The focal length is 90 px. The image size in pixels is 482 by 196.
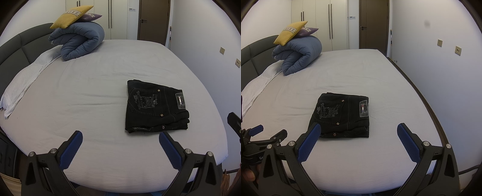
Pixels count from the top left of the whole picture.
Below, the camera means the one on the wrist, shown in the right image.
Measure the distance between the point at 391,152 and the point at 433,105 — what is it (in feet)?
4.752

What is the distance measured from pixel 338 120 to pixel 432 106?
1.558 m

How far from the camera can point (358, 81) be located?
0.567 meters

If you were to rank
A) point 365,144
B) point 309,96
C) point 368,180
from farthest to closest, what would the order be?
point 309,96, point 365,144, point 368,180

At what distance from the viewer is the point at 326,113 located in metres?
0.326

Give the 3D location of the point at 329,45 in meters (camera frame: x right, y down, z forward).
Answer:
(-0.947, -1.734, 2.453)

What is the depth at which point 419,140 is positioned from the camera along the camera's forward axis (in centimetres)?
7.4

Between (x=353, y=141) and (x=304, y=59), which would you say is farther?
(x=304, y=59)

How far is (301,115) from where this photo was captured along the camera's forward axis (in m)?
0.360

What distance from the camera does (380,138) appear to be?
28.5 cm

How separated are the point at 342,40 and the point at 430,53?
8.009 ft

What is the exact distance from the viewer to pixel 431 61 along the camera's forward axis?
1103 mm

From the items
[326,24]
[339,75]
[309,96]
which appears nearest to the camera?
[309,96]

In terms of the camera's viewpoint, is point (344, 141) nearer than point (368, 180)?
No

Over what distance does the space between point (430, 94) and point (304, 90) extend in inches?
67.43

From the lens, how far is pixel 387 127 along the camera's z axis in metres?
0.317

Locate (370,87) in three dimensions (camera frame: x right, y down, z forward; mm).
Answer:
(56, -75, 515)

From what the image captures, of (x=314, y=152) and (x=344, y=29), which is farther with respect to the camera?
(x=344, y=29)

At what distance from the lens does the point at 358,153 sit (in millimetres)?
247

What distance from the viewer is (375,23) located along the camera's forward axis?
2199 mm

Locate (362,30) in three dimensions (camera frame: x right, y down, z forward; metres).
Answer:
(0.061, -2.224, 2.337)

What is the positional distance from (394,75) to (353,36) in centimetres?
265.6

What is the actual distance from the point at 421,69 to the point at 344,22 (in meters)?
2.464
